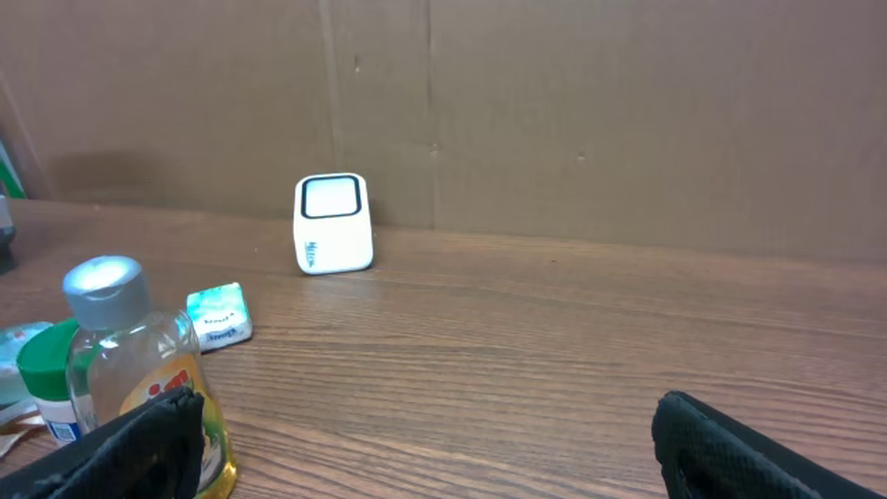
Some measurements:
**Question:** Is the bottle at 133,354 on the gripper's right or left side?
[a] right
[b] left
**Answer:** [b] left

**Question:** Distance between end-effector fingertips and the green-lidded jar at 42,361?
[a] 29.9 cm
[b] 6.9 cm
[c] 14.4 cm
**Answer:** [a] 29.9 cm

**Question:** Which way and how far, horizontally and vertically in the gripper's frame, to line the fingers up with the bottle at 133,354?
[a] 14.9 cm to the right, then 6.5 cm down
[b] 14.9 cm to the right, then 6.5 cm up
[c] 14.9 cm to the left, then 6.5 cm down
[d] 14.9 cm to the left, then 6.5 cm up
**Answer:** [c] 14.9 cm to the left, then 6.5 cm down

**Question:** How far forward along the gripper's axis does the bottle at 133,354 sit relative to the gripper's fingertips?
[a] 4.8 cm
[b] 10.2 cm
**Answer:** [b] 10.2 cm

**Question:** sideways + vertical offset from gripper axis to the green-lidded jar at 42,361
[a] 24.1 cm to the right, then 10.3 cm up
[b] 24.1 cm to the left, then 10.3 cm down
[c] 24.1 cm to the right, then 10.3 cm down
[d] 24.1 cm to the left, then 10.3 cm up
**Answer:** [b] 24.1 cm to the left, then 10.3 cm down

